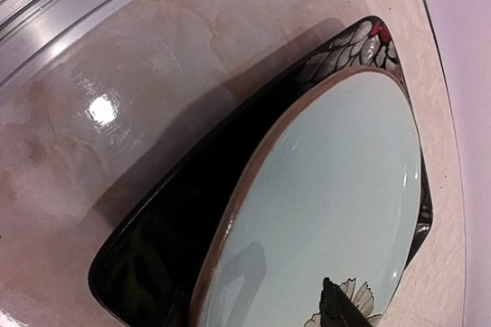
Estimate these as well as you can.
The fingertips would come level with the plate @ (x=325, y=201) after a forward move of 6 centimeters.
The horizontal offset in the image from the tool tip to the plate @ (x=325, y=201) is 4 centimeters right.
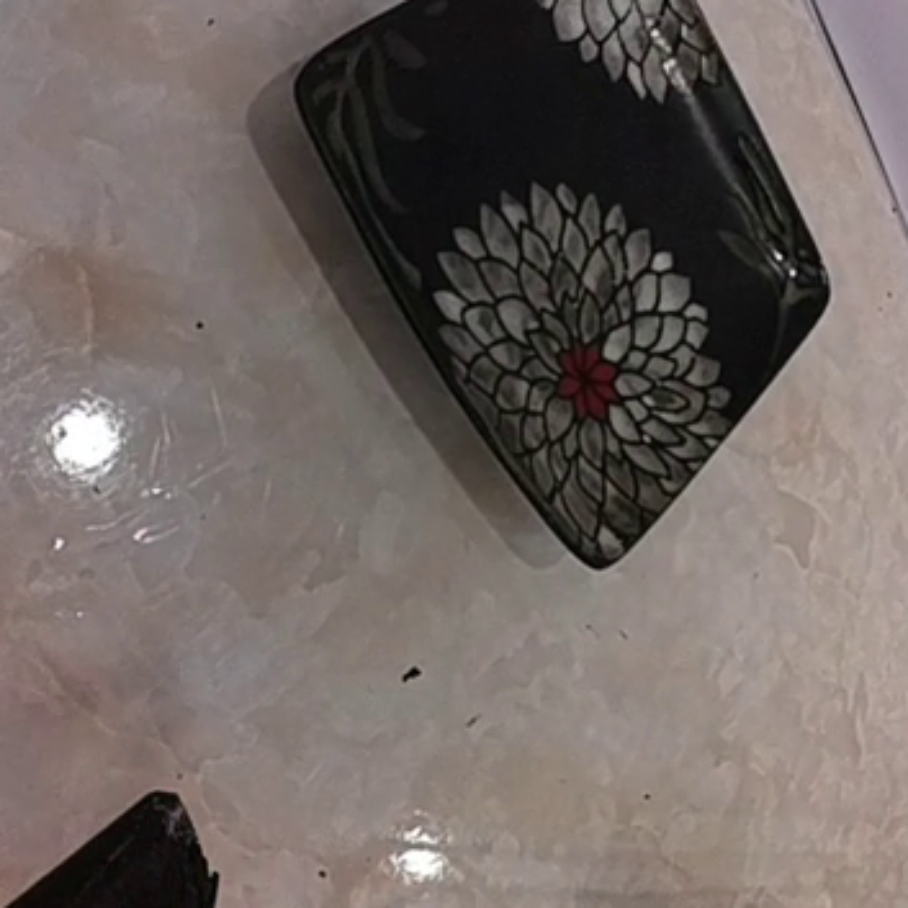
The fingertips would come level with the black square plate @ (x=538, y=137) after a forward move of 26 centimeters.
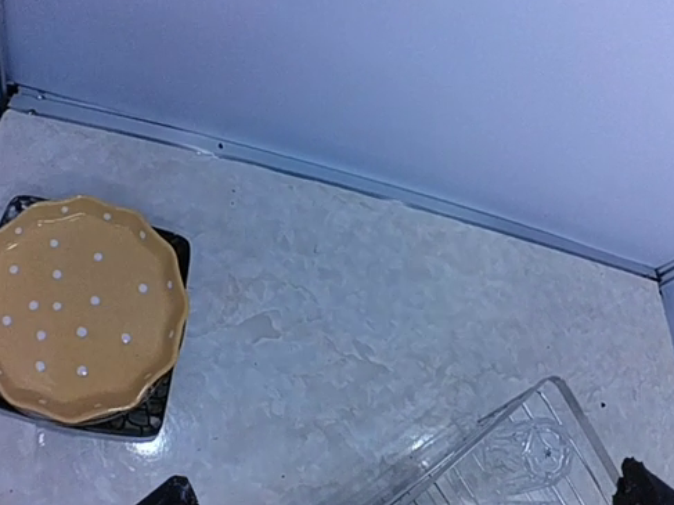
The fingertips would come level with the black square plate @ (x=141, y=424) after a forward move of 19 centimeters.
